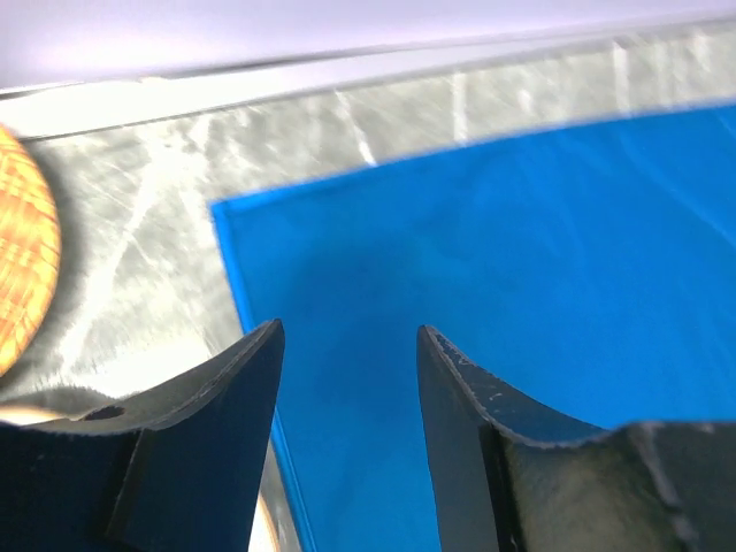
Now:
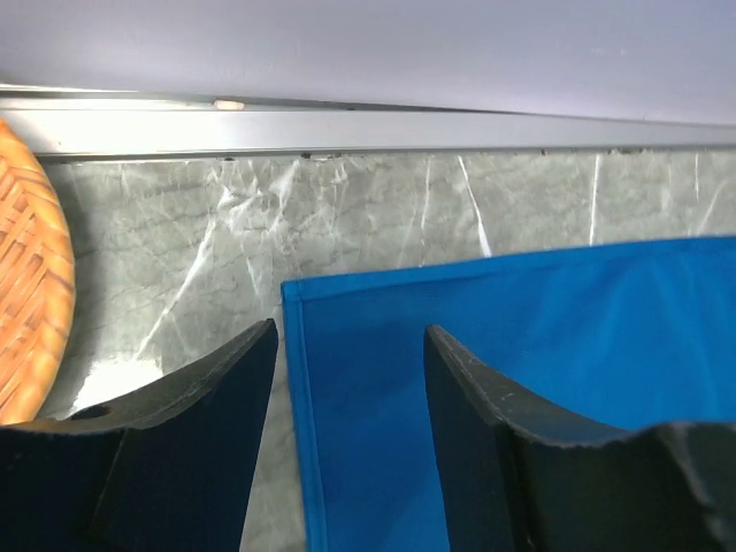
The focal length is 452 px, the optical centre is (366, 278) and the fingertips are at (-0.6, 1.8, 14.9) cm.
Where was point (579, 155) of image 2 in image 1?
[442, 74]
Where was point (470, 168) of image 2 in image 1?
[349, 99]
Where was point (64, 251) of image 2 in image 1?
[47, 197]
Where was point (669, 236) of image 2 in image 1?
[531, 128]
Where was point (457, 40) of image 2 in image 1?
out of view
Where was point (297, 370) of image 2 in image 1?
[232, 268]
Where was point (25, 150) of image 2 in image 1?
[9, 134]
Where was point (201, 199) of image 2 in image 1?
[141, 153]
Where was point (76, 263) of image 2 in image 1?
[58, 209]
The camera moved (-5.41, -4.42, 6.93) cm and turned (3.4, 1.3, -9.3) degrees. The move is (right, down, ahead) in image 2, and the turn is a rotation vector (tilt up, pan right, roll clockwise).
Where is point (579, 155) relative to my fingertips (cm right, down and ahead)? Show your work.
Match in image 1: (442, 74)
Lens distortion: small
Without the rotation = (442, 74) rotated by (-3.4, -1.3, 9.3) degrees = (459, 120)
Disparity in x = 459 - 579 = -120 px
Pixels from centre = 459 - 366 = 93 px
Depth = (focal length * move right - pixels from centre * move ahead) / disparity = (452 * (-5.41) - 93 * 6.93) / (-120) = (-2445.32 - 644.49) / (-120) = -3089.81 / (-120) = 25.7 cm
Right of the camera ≈ 12.3 cm
Down from the camera ≈ -7.1 cm
Offset = (right, down, depth) - fingertips = (12.3, -7.1, 25.7) - (-0.6, 1.8, 14.9) = (12.9, -8.9, 10.8) cm
Between the fingers? no
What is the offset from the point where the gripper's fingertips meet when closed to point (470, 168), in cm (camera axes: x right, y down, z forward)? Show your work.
Match in image 1: (349, 99)
Lens distortion: small
Without the rotation = (349, 99) rotated by (-3.4, -1.3, 9.3) degrees = (366, 128)
Disparity in x = 366 - 470 = -104 px
Pixels from centre = 366 - 366 = 0 px
Depth = (focal length * move right - pixels from centre * move ahead) / disparity = (452 * (-5.41) - 0 * 6.93) / (-104) = (-2445.32 - 0) / (-104) = -2445.32 / (-104) = 23.5 cm
Right of the camera = (x - centre x) * depth / focal length = (470 - 366) * 23.5 / 452 = 5.4 cm
Down from the camera = (y - centre y) * depth / focal length = (168 - 278) * 23.5 / 452 = -5.7 cm
Offset = (right, down, depth) - fingertips = (5.4, -5.7, 23.5) - (-0.6, 1.8, 14.9) = (6.0, -7.5, 8.6) cm
Between the fingers? no
